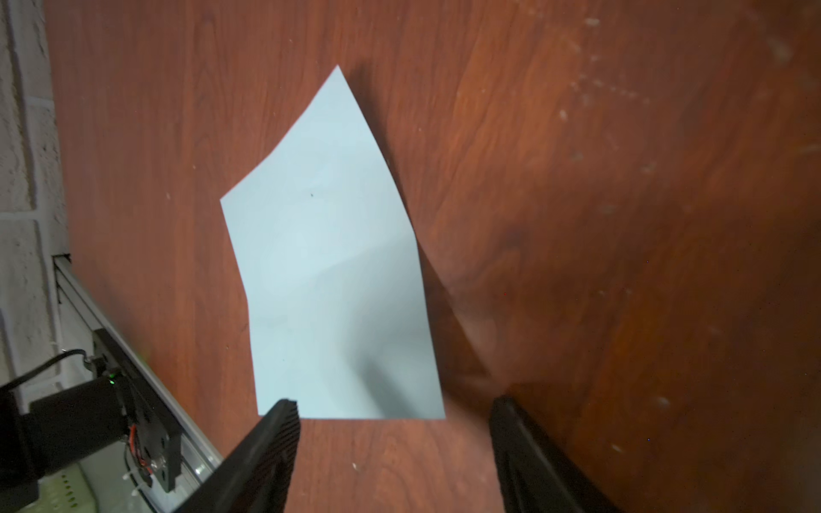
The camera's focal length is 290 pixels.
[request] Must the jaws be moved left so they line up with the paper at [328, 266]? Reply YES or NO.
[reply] YES
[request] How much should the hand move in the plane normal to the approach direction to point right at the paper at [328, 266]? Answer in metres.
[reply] 0.032 left / 0.026 up
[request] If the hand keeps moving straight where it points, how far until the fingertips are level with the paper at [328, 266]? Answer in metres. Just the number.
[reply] 0.049
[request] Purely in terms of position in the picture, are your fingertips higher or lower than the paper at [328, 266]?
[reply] lower
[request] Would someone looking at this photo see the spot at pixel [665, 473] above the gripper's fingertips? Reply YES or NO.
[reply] NO
